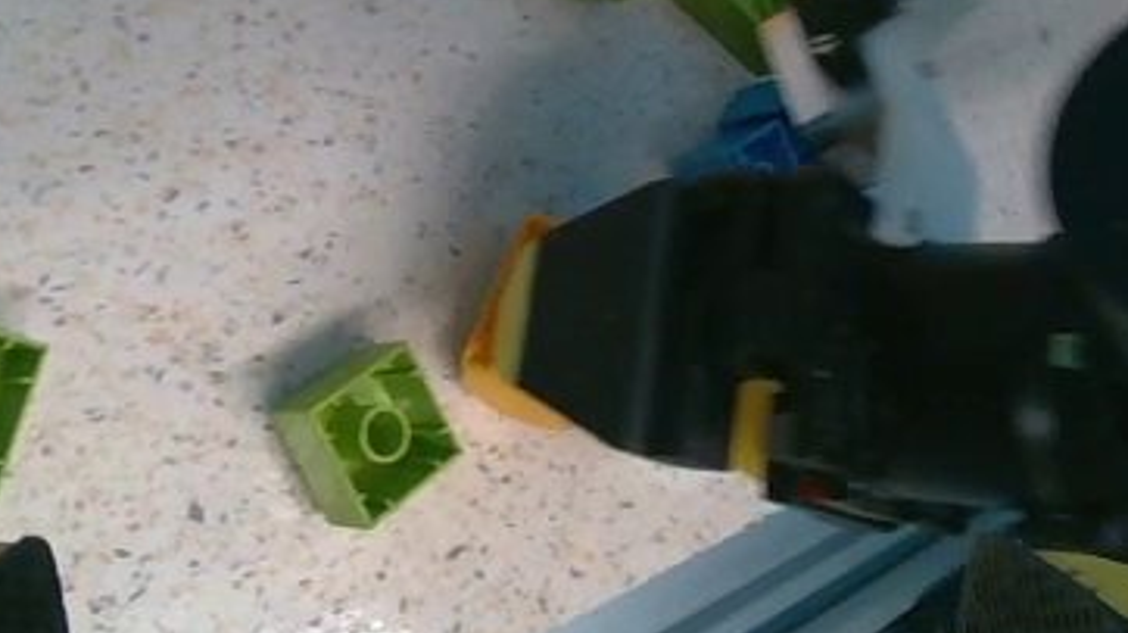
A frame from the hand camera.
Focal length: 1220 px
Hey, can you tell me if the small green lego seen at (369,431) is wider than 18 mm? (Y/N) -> Y
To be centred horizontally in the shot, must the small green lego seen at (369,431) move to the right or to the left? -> right
